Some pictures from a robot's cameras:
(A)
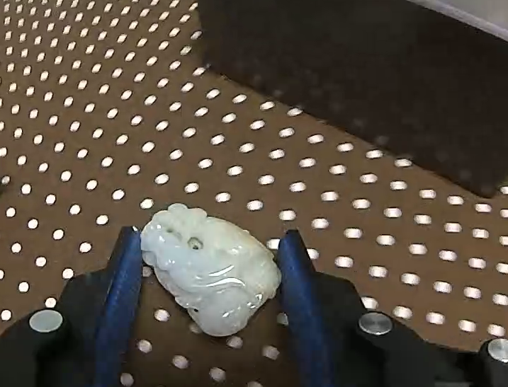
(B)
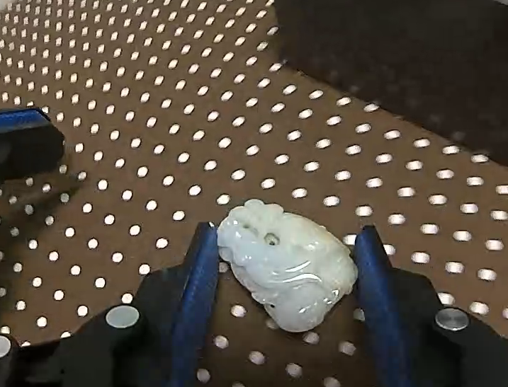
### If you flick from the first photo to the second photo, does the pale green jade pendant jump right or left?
Right

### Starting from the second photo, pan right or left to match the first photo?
Right

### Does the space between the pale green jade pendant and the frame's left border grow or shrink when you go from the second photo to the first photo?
Shrink

